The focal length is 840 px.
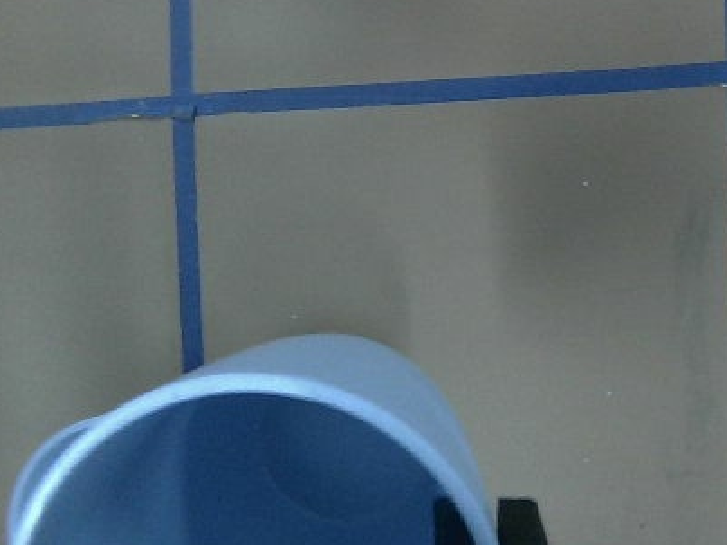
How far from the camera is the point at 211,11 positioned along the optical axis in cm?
37.6

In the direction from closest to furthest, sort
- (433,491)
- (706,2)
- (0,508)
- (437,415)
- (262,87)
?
(437,415) → (433,491) → (706,2) → (262,87) → (0,508)

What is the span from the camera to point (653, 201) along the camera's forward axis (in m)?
0.35

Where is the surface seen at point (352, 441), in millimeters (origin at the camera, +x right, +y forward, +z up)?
(-3, 240, -48)

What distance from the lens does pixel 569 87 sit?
350mm

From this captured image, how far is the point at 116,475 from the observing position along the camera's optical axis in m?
0.17

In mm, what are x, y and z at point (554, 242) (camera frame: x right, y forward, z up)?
(82, 354, 13)

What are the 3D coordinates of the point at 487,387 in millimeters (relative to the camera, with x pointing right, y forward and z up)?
(54, 362, -50)

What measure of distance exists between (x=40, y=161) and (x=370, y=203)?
6.03 inches

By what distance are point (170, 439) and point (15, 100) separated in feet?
0.85

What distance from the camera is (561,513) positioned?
35.9 cm

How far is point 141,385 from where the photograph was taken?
15.31 inches

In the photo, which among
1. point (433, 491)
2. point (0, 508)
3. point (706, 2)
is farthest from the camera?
point (0, 508)

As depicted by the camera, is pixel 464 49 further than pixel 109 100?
No

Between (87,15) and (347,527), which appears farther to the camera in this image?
(87,15)

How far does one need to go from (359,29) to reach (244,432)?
0.20 m

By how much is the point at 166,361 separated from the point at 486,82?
189 mm

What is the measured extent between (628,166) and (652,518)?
0.493 feet

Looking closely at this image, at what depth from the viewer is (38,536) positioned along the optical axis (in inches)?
5.88

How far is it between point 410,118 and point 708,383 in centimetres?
17.0

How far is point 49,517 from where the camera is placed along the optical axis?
15.0cm

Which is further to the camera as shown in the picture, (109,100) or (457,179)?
(109,100)

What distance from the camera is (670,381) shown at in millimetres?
349
